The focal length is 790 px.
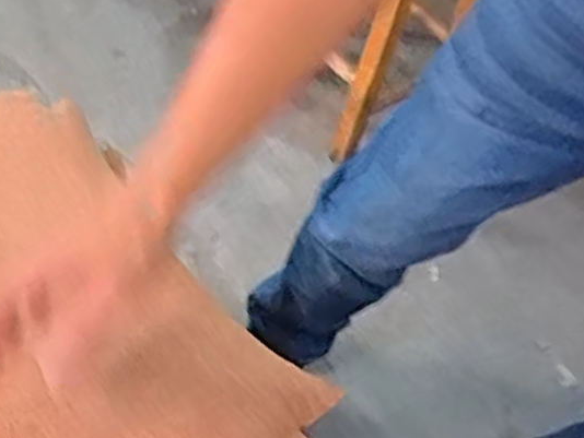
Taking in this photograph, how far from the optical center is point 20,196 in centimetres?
60.9

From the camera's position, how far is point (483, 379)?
1191mm

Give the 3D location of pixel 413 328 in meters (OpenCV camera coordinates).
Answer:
(0.178, 0.167, 1.222)

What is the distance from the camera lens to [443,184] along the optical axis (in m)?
0.624

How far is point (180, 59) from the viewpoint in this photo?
148.9 centimetres

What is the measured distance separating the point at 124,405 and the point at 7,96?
338mm

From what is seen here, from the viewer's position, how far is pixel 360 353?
3.870ft

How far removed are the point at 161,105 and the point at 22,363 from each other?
3.178 ft

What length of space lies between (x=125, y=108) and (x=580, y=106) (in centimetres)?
98.2

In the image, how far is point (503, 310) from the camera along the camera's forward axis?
1.274 metres

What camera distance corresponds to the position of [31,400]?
19.41 inches

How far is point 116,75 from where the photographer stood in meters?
1.441

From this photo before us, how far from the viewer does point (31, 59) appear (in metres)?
1.458

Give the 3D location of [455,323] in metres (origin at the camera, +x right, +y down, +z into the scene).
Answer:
(0.242, 0.163, 1.244)

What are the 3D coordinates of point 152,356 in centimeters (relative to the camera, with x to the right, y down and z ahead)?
(-9.8, 9.6, 53.6)
